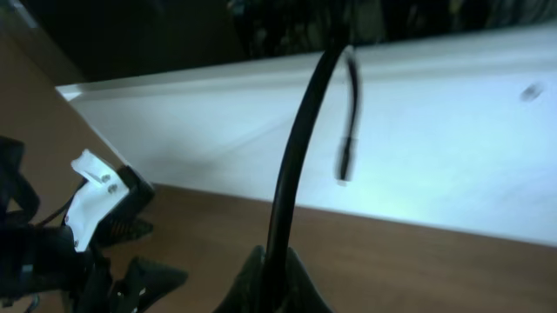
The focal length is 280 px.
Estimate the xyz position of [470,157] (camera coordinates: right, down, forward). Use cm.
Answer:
(31.4, 0.3, 45.3)

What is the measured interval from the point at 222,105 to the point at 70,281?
420 millimetres

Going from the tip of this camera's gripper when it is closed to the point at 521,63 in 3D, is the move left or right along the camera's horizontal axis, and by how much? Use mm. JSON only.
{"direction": "right", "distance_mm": 303}

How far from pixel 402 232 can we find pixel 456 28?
0.414 meters

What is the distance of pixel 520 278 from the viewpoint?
19.43 inches

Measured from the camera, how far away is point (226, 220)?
2.602 ft

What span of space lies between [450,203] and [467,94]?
24.6 centimetres

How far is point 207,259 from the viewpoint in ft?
2.349

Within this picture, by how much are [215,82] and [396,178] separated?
404 mm

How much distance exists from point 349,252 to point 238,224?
1.003 feet

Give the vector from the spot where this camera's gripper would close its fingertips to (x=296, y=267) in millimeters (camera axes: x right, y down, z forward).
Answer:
(6, -5, -20)

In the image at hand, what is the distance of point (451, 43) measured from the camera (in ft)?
1.281

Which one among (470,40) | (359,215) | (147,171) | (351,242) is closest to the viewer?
(470,40)

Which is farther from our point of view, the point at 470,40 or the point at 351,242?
the point at 351,242

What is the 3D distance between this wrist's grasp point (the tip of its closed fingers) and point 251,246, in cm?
64.3

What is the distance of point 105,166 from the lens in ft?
0.832

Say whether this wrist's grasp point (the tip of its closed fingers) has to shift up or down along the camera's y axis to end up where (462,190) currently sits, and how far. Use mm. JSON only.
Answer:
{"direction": "down", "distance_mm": 28}

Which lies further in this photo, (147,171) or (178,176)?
(147,171)

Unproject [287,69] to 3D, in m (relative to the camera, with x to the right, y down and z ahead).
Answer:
(0.020, -0.154, 0.499)

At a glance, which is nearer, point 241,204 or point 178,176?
point 241,204

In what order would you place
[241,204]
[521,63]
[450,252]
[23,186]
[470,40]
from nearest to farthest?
[23,186], [521,63], [470,40], [450,252], [241,204]

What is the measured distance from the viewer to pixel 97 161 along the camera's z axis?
25.4 centimetres

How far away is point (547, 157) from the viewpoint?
15.90 inches

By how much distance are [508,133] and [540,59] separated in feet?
0.347

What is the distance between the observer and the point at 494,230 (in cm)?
54.7

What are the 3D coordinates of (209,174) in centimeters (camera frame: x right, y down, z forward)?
(-19.5, 5.3, 82.6)

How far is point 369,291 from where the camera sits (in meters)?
0.549
